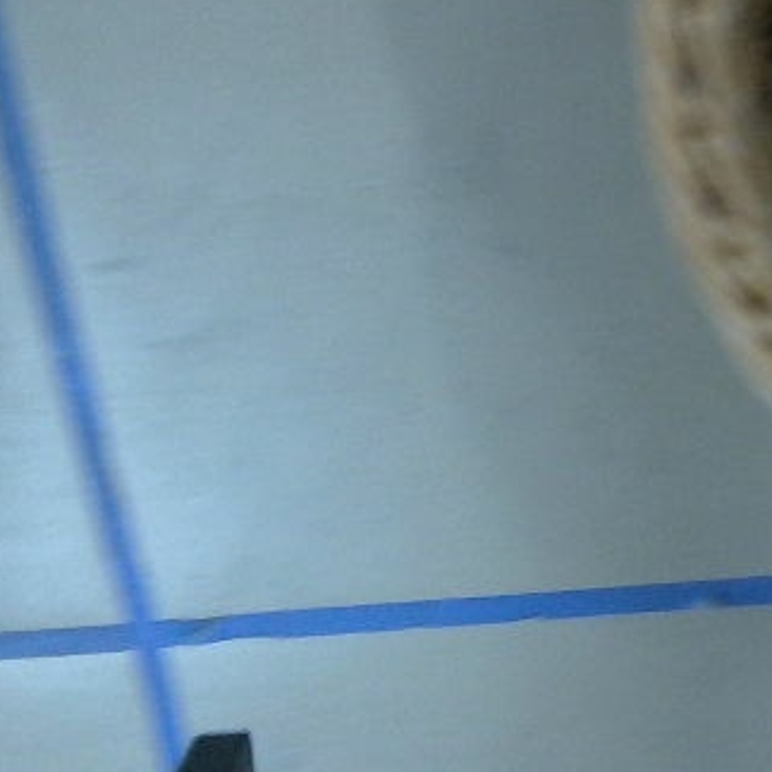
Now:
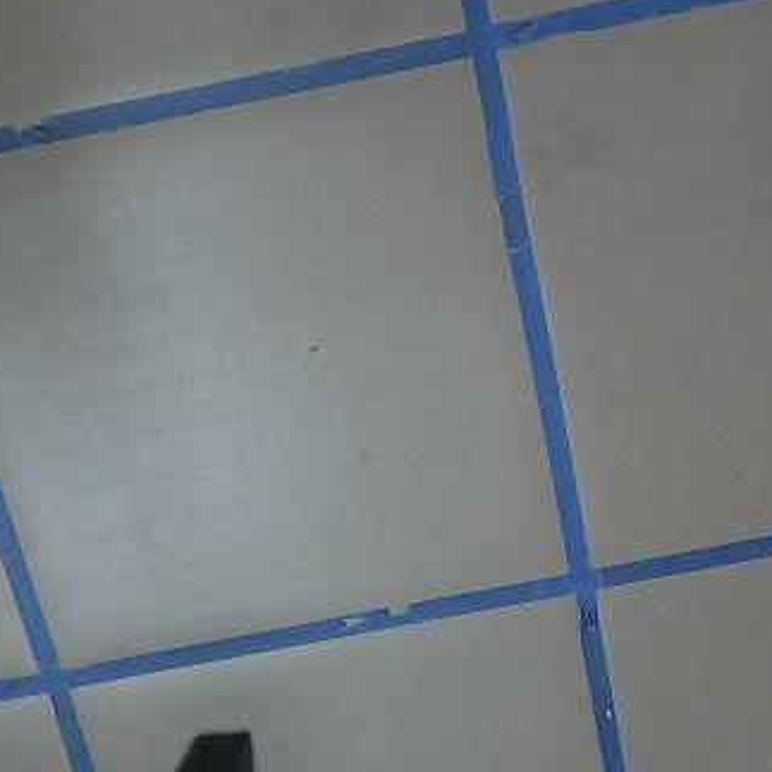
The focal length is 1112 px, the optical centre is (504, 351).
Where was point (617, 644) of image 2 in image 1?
out of view
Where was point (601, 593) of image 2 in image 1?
out of view
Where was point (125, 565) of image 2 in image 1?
out of view
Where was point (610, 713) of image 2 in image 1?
out of view
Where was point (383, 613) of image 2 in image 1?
out of view
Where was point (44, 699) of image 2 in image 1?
out of view
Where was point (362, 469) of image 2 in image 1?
out of view
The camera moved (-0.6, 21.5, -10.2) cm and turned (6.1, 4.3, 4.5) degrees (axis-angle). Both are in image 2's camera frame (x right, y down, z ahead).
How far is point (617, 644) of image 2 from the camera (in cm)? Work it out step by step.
Match in image 1: out of view, so can't triangulate
Depth by eye ~ 50.9 cm
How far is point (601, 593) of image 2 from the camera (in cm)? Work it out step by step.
Match in image 1: out of view, so can't triangulate
Depth by eye ~ 50.2 cm
